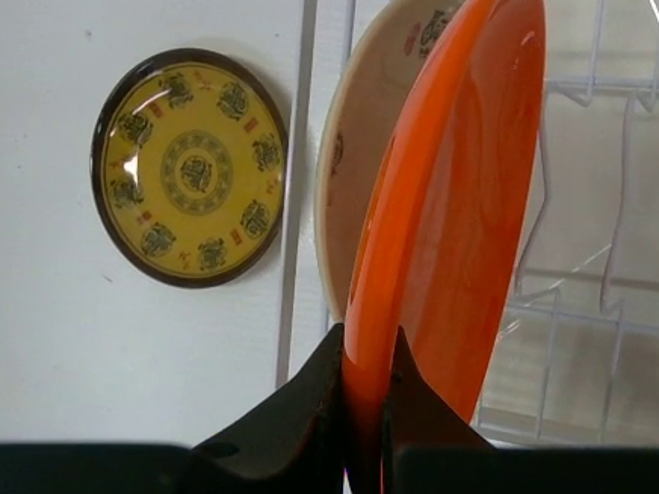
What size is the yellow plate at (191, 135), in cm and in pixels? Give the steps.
Physical span: about 14.9 cm
Opposite edges: (180, 284), (195, 50)
Apparent span = sqrt((195 - 180)^2 + (284 - 50)^2) = 234 px
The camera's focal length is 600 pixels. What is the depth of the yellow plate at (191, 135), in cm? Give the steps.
Depth = focal length * physical span / apparent span = 600 * 14.9 / 234 = 38.2 cm
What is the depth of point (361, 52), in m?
0.183
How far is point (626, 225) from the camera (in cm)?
29.9
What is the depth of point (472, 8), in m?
0.122
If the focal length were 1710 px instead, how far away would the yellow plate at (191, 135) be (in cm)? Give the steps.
Depth = focal length * physical span / apparent span = 1710 * 14.9 / 234 = 108.9 cm
